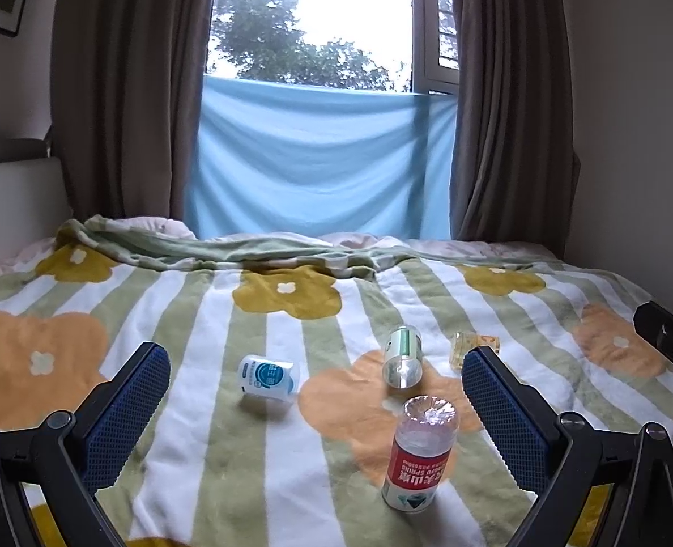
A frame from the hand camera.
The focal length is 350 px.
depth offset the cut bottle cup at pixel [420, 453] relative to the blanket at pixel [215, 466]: -5.3 cm
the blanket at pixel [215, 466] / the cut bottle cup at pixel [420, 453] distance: 22.3 cm
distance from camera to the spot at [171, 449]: 34.4 cm
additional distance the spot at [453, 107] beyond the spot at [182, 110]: 29.3 cm
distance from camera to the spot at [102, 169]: 98.3 cm
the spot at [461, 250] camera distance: 115.1 cm
